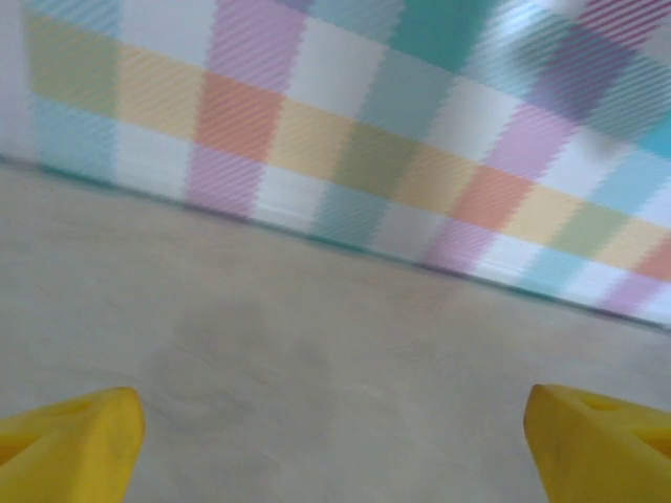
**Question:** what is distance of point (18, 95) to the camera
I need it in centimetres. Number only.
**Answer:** 45.2

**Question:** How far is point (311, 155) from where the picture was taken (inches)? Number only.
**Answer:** 20.2

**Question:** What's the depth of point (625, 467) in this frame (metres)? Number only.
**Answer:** 0.063

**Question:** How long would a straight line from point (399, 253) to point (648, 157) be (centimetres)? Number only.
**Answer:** 34.8

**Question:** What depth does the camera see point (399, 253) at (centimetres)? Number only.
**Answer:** 61.9

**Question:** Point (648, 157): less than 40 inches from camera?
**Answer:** Yes

